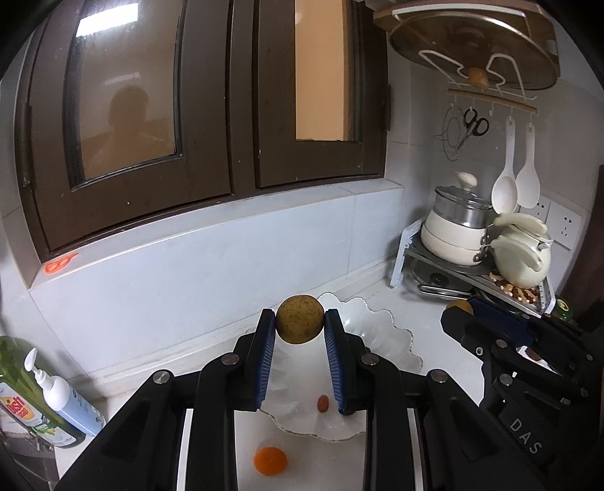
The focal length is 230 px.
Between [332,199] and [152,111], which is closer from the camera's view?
[152,111]

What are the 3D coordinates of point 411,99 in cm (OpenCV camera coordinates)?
(26.5, -37.1, 40.8)

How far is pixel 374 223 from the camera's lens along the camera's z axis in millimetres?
505

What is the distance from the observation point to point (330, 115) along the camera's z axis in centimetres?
41.1

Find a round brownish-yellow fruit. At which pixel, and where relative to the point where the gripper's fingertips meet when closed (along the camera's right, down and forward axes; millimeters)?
(300, 319), offset (1, -3, -17)

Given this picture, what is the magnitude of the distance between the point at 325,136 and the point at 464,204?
31.8 centimetres

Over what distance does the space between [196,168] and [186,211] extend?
6.8 cm

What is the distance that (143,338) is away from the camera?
0.29 m

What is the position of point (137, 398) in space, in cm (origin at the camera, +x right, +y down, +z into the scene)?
(-5.4, 4.7, 5.2)

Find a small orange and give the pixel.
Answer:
(270, 460)

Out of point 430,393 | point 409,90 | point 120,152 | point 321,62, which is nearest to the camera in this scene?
point 430,393

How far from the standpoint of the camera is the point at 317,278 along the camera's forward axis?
46.8cm

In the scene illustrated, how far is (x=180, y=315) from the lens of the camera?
1.052 feet

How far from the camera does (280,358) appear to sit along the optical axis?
1.242ft

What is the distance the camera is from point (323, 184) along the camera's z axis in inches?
18.05

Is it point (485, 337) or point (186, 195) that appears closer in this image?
point (485, 337)

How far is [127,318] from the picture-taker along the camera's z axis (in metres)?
0.27

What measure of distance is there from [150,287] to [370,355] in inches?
12.01

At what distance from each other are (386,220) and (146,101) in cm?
54.5

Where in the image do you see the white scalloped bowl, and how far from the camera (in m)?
(392, 351), 0.357 m
